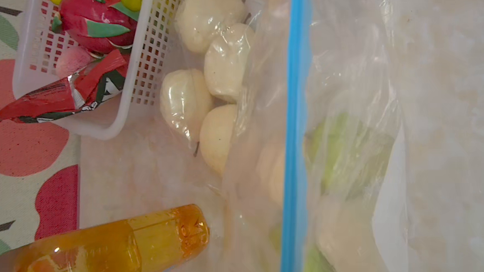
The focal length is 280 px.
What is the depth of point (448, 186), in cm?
27.8
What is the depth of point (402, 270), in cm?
28.9
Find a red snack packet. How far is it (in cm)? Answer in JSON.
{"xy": [80, 92], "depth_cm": 32.3}
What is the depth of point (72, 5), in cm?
39.6
